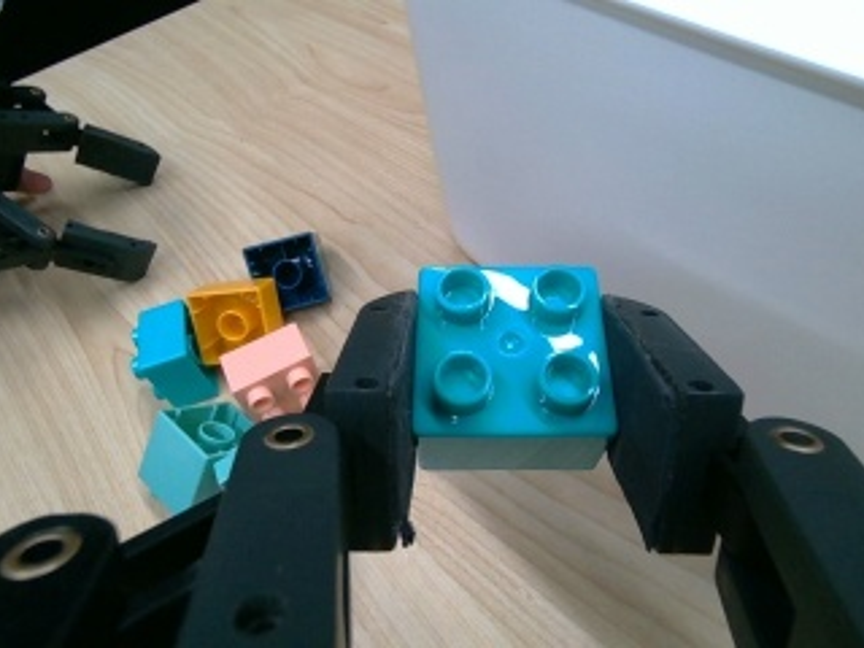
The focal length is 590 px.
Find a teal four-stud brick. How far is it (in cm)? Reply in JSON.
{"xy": [511, 355], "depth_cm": 10.3}
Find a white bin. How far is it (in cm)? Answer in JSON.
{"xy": [754, 174], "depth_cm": 12.1}
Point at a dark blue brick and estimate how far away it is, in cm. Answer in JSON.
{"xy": [290, 274], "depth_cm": 27.3}
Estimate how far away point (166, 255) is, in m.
0.311
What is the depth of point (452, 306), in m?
0.104
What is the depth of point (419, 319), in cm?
11.0
